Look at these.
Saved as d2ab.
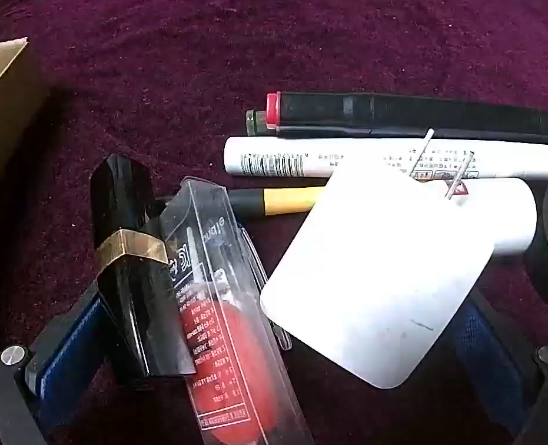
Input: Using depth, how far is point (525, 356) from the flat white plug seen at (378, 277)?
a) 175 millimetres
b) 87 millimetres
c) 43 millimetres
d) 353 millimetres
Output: c)
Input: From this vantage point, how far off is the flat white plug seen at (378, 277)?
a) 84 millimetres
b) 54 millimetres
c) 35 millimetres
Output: a)
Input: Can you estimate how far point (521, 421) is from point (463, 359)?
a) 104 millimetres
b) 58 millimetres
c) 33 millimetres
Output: c)
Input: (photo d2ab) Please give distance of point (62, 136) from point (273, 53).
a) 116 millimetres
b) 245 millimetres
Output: a)
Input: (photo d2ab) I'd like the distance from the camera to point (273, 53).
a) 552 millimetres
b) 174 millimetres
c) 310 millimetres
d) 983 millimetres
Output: b)
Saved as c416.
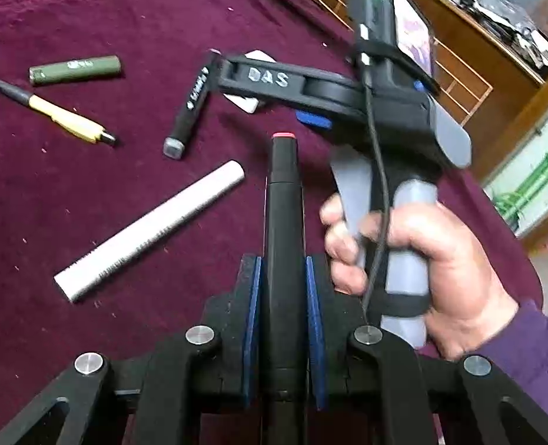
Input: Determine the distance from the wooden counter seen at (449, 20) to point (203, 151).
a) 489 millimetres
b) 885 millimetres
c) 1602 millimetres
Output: b)
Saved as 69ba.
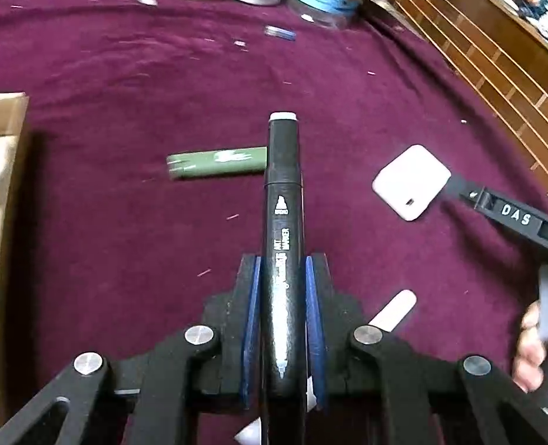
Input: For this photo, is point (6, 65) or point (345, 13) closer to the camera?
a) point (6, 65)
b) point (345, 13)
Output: a)
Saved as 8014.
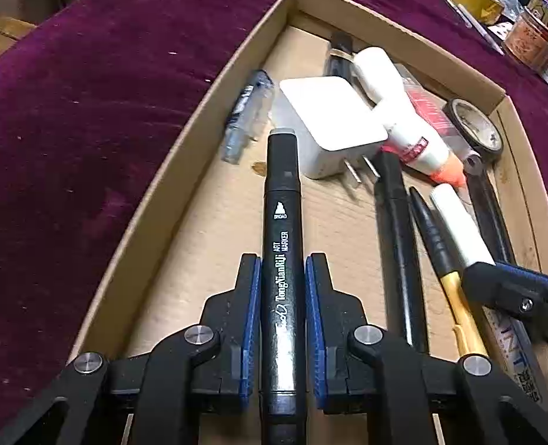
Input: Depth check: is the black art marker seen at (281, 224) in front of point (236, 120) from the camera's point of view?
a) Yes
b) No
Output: a)
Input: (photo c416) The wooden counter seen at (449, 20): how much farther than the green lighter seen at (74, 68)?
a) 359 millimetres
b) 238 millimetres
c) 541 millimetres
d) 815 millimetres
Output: c)
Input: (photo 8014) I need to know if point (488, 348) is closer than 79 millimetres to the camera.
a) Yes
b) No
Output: b)
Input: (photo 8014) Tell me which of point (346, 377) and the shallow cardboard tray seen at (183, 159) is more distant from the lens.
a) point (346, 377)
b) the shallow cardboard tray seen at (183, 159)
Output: b)
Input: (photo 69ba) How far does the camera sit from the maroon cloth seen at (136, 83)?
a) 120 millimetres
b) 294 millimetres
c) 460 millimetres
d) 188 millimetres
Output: b)
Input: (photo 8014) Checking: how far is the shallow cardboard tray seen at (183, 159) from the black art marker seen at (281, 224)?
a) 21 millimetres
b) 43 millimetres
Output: b)
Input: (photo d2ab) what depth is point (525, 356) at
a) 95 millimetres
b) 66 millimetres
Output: b)
